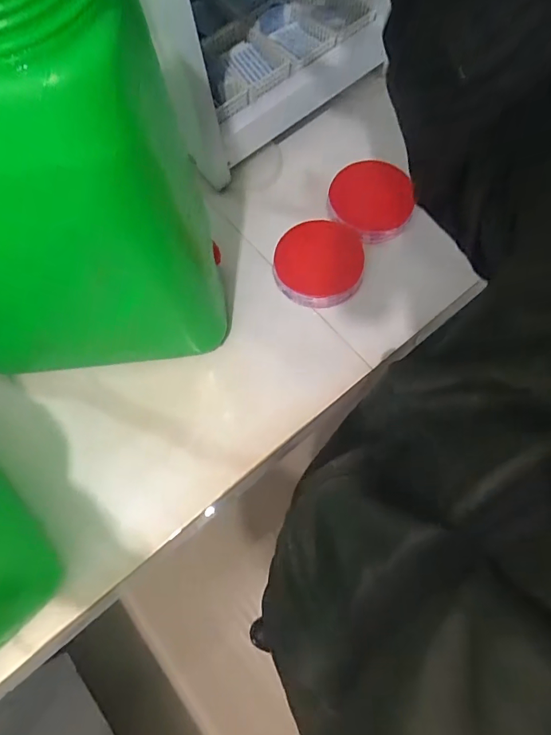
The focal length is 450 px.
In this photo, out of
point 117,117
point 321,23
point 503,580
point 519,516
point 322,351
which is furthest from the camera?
point 321,23

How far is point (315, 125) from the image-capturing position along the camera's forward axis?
685mm

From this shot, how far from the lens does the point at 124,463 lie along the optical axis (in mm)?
547

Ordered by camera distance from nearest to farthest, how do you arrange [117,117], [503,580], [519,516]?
[503,580] → [519,516] → [117,117]

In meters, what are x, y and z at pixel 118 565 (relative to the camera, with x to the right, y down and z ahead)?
(-0.179, 0.225, 0.515)

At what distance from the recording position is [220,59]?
635 millimetres

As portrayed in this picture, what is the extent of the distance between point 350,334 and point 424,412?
0.247 m

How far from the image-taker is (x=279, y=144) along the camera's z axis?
687mm

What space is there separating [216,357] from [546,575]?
1.498 ft

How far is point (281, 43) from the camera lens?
0.662 m

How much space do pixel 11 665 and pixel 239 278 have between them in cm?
51.1

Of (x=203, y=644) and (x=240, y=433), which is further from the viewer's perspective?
(x=203, y=644)

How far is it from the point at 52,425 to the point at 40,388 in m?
0.051

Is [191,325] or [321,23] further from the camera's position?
[321,23]

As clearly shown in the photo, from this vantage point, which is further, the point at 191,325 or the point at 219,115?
the point at 219,115

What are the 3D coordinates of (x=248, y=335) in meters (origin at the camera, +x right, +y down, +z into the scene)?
(-0.035, -0.042, 0.591)

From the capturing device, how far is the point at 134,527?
0.523 metres

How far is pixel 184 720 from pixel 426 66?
1.496 m

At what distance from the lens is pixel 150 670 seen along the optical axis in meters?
1.229

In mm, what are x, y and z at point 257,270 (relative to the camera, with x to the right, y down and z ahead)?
(-24, -131, 613)

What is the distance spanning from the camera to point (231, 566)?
1.369 meters

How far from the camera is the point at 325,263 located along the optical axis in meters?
0.586

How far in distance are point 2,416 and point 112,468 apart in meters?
0.171
